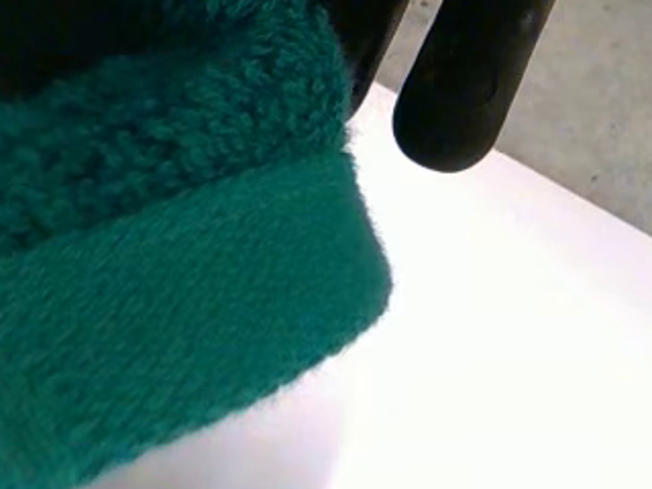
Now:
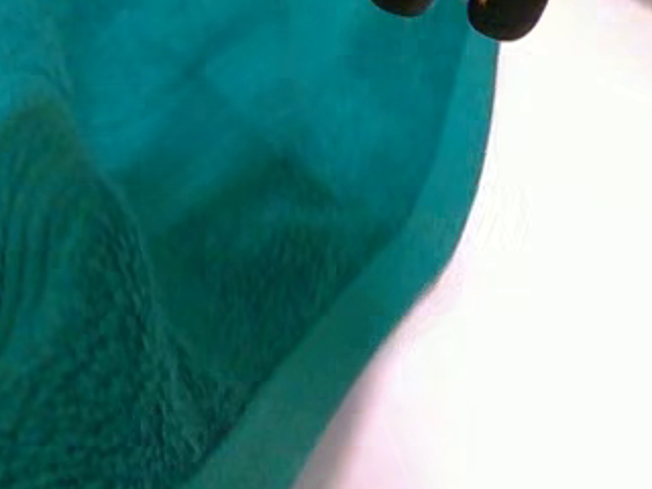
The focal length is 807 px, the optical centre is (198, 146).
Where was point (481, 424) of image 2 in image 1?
out of view
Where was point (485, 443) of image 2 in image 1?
out of view
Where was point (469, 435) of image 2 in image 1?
out of view
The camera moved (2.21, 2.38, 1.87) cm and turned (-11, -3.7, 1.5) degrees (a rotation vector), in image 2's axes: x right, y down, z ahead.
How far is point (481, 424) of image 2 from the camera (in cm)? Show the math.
Same point in image 1: out of view, so can't triangulate
Depth by eye ≈ 29.8 cm
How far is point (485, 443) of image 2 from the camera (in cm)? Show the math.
Same point in image 1: out of view, so can't triangulate
Depth by eye ≈ 29.4 cm
